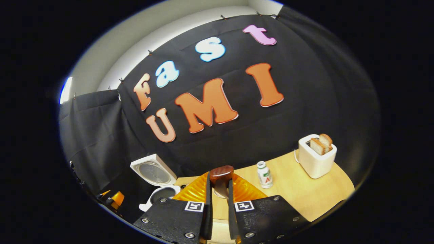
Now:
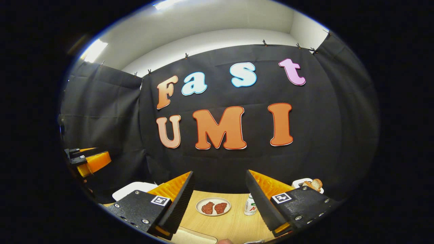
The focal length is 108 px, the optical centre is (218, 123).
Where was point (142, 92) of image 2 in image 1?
[123, 102]
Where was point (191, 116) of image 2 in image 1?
[175, 104]
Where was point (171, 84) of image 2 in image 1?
[144, 82]
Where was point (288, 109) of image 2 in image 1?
[267, 68]
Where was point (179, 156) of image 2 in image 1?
[180, 146]
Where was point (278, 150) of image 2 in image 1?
[272, 110]
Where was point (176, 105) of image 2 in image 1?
[157, 100]
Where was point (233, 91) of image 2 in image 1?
[205, 66]
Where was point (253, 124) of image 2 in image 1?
[237, 91]
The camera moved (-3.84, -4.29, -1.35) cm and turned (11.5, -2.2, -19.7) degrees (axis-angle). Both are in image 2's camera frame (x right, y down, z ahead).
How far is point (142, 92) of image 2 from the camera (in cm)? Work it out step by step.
Same point in image 1: (123, 102)
Lens distortion: too large to triangulate
Depth by eye ≈ 90.0 cm
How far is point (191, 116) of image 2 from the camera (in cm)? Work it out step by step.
Same point in image 1: (175, 104)
Lens distortion: small
Corrected for the turn = (175, 104) rotated by (-11.5, 2.2, 19.7) degrees = (186, 113)
Shift in x = 186 − 191 = -5 px, too small to triangulate
Depth by eye ≈ 77.6 cm
